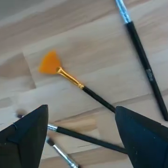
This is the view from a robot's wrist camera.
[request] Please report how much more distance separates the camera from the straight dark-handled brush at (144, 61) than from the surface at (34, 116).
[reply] 5.7 cm
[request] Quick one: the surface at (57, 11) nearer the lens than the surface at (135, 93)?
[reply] yes
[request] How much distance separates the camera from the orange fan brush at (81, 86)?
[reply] 14.7 cm
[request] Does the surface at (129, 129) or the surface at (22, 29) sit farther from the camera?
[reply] the surface at (22, 29)
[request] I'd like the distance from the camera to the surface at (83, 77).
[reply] 14.7 cm
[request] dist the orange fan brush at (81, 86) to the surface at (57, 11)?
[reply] 7.0 cm
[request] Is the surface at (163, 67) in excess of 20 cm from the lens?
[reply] no
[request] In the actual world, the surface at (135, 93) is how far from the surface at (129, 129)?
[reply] 6.9 cm
